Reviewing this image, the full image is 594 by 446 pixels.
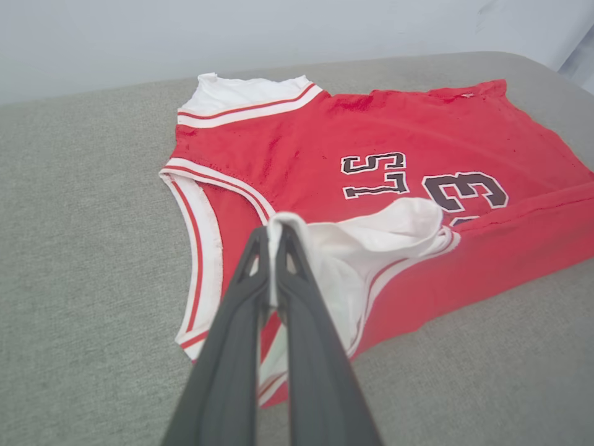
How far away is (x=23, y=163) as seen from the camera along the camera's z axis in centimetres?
26.6

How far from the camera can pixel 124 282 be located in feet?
0.684

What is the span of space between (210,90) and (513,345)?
385 mm

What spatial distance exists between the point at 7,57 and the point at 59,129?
288 mm

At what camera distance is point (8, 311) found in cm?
18.9

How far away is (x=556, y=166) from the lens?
34.0cm

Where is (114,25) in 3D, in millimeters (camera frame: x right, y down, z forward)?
(-289, -313, 448)

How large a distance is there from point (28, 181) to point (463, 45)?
91.1cm

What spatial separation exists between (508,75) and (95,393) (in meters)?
0.653

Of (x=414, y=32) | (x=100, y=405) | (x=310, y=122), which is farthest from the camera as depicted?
(x=414, y=32)

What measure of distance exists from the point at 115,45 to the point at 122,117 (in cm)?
25.8

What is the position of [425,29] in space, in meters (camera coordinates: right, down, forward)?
(0.291, -0.437, 0.663)

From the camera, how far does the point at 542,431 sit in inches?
8.08

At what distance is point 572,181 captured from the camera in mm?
328

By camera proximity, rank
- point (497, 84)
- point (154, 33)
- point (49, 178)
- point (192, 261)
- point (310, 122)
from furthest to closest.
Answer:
point (154, 33)
point (497, 84)
point (310, 122)
point (49, 178)
point (192, 261)

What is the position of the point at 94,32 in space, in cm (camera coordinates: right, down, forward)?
(-32.0, -30.1, 44.6)

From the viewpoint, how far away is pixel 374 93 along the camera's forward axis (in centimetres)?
36.3

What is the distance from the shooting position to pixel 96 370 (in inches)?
7.01

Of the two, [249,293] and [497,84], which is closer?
[249,293]

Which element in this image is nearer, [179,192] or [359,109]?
[179,192]

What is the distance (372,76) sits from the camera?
0.424 metres

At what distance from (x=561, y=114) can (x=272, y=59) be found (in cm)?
48.7

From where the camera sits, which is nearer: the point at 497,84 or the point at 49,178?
the point at 49,178
